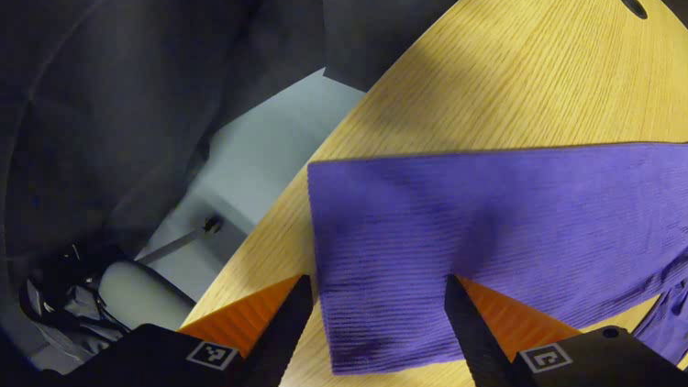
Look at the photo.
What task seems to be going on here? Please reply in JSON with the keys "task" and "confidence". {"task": "handling or folding a piece of fabric", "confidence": "medium"}
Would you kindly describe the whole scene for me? A purple ribbed cloth lies on a light wood-grain surface, with two black and orange gripper fingers reaching in from the bottom of the view. To the left, beyond the edge of the surface, there is a dark area with a grey floor and some dark objects.
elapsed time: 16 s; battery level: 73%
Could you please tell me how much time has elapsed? The elapsed time is 16 seconds.
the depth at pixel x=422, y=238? 15.3 centimetres.
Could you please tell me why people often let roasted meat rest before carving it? Resting helps the meat keep more of its juices when it is cut.
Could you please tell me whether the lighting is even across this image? No, the right side is brightly lit while the left side is much darker.
